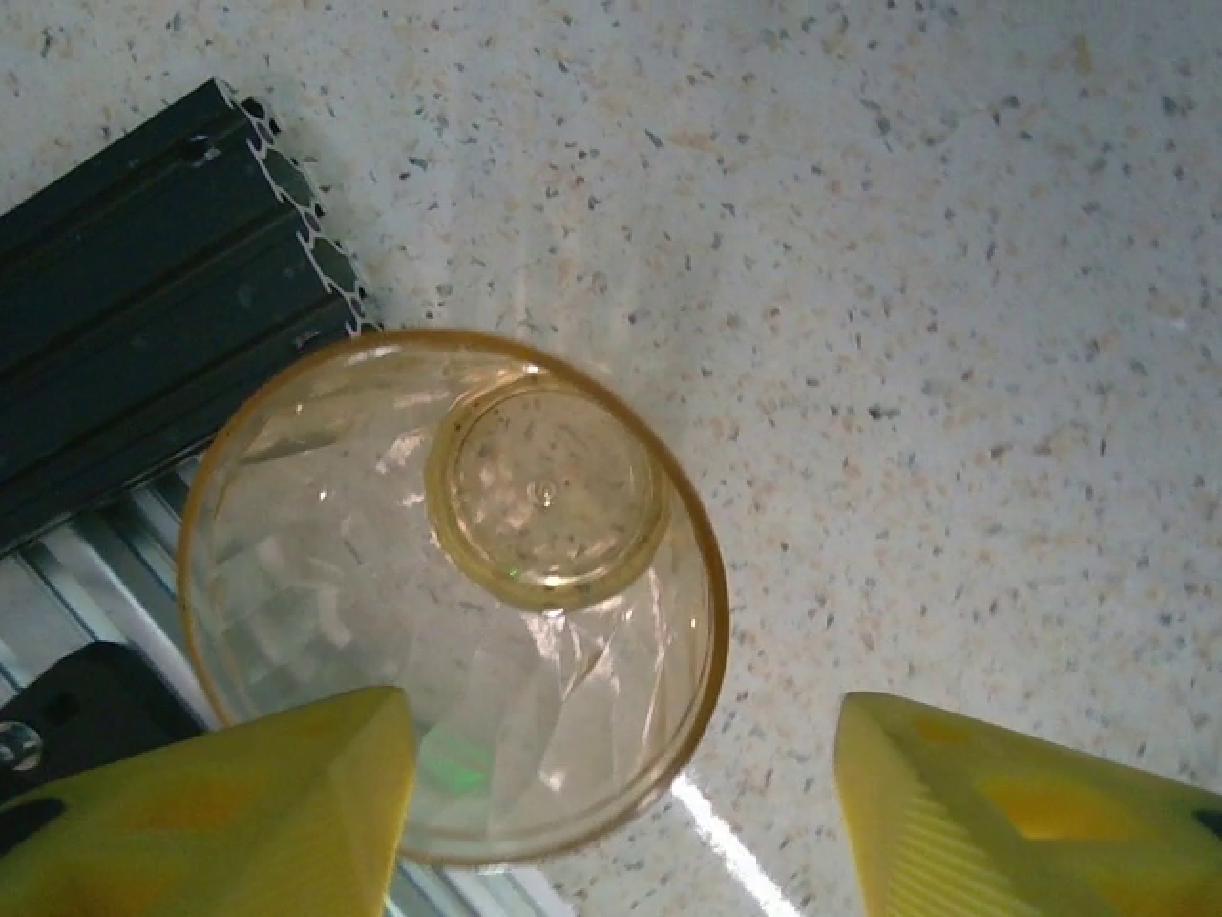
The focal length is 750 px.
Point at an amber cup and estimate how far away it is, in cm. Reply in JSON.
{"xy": [451, 593], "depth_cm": 17.6}
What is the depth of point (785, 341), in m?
0.160
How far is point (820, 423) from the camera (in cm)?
16.2
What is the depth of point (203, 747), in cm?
7.3
